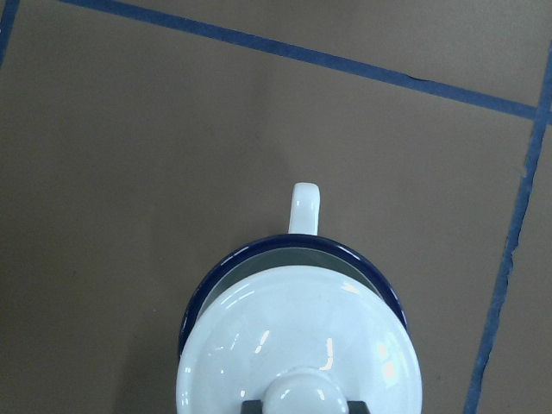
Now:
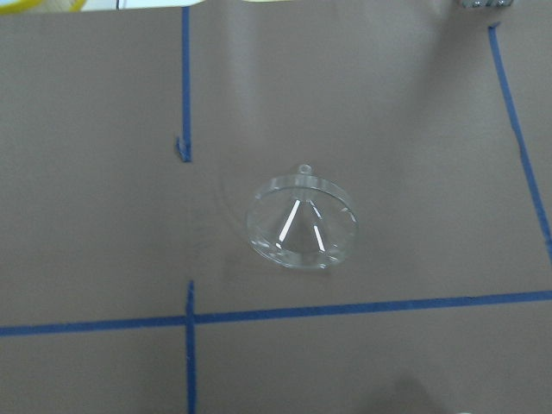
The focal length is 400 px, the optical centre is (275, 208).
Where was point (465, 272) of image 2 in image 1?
[419, 42]
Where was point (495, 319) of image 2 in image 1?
[433, 115]
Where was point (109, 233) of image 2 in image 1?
out of view
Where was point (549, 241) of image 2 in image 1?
out of view
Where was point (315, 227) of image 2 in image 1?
out of view
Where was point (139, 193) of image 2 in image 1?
out of view
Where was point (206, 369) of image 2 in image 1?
[24, 56]
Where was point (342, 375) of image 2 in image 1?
[198, 118]
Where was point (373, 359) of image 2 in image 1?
[247, 112]
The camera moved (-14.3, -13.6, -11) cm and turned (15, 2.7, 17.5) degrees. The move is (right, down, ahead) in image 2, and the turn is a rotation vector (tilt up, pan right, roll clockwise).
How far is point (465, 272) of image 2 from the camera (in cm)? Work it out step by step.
Same point in image 1: (419, 42)
Lens distortion: small
Without the rotation = (419, 42) rotated by (-15, -2.7, -17.5) degrees = (352, 126)
Shift in y = 126 - 272 = -146 px
Pixels from centre = 126 - 208 = -82 px
Depth = (focal length * move down - pixels from centre * move ahead) / shift = (400 * (-13.6) - (-82) * (-11)) / (-146) = (-5440 - 902) / (-146) = -6342 / (-146) = 43.4 cm
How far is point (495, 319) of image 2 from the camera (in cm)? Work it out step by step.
Same point in image 1: (433, 115)
Lens distortion: small
Without the rotation = (433, 115) rotated by (-15, -2.7, -17.5) degrees = (388, 183)
Shift in y = 183 - 319 = -136 px
Pixels from centre = 183 - 208 = -25 px
Depth = (focal length * move down - pixels from centre * move ahead) / shift = (400 * (-13.6) - (-25) * (-11)) / (-136) = (-5440 - 275) / (-136) = -5715 / (-136) = 42.0 cm
